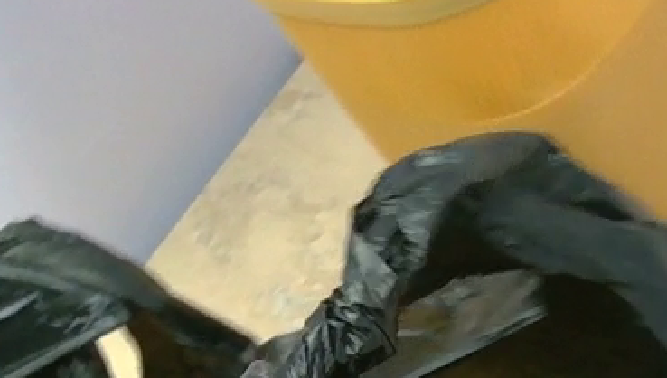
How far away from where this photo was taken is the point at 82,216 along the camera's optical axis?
2.870 feet

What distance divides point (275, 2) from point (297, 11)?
0.055 feet

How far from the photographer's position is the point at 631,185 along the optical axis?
0.53 meters

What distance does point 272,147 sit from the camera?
0.92 meters

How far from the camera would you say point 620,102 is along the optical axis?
0.49 metres

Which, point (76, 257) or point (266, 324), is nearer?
point (76, 257)

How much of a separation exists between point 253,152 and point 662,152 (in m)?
0.49

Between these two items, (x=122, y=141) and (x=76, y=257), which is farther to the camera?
(x=122, y=141)

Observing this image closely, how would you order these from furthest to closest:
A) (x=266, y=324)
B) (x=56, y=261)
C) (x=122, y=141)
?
(x=122, y=141)
(x=266, y=324)
(x=56, y=261)

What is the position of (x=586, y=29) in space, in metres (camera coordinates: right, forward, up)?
(0.135, 0.437, 0.083)

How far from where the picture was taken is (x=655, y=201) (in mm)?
567

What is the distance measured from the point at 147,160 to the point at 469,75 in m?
0.56

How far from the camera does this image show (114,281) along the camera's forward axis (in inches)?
11.57

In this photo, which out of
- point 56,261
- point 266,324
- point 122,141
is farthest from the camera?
point 122,141

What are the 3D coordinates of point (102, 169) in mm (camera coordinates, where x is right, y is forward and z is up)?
(-260, 882, 21)

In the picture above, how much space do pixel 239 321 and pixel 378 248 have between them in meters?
0.63

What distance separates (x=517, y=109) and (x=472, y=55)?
0.05 m

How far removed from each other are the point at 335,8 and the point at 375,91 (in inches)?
3.12

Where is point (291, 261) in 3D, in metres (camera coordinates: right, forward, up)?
(-0.042, 0.778, -0.073)

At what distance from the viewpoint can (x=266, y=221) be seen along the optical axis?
2.746 feet

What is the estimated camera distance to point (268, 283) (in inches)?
30.44

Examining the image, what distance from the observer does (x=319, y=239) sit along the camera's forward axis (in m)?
0.78
